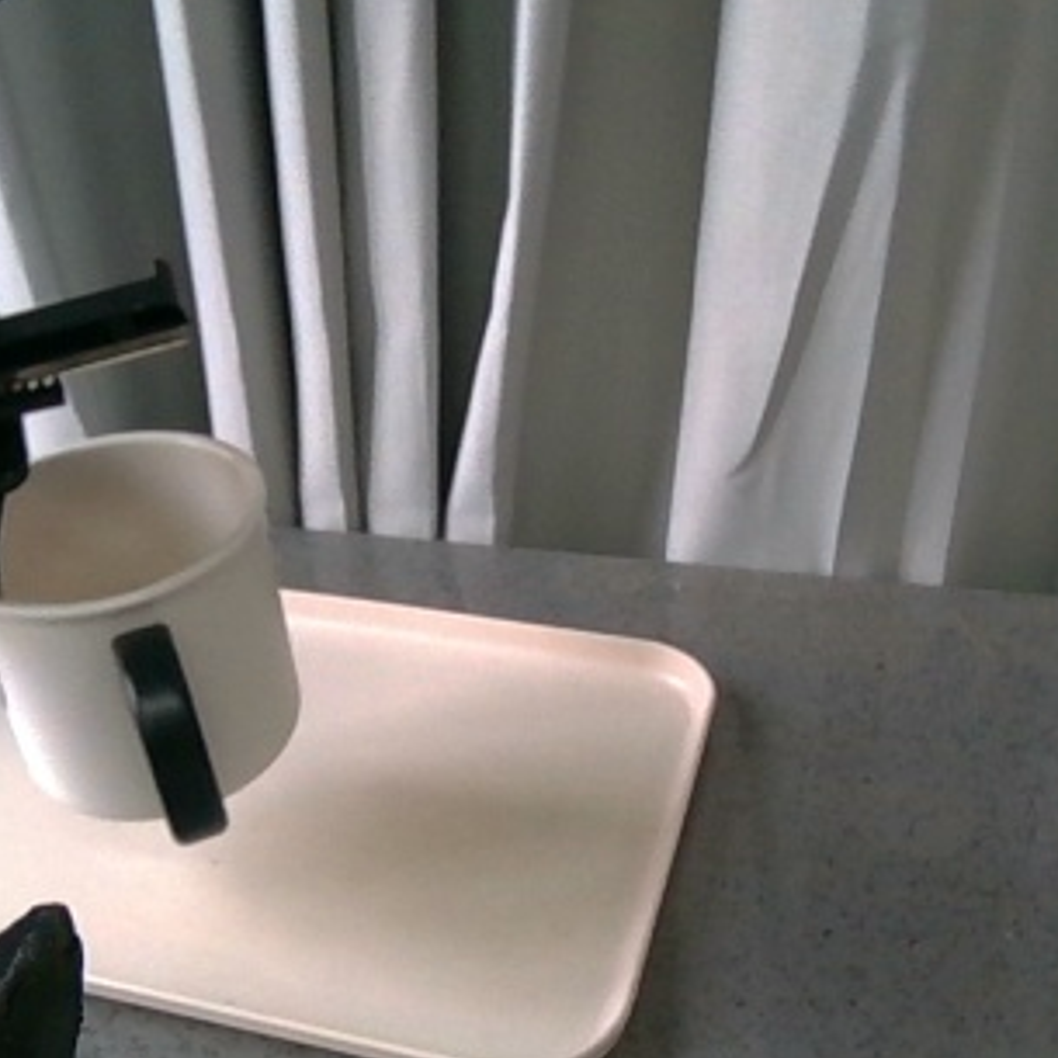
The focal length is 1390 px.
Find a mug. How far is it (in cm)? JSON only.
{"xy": [130, 636], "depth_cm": 35.7}
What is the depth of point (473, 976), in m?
0.422
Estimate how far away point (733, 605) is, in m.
0.613
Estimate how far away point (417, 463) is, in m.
0.642
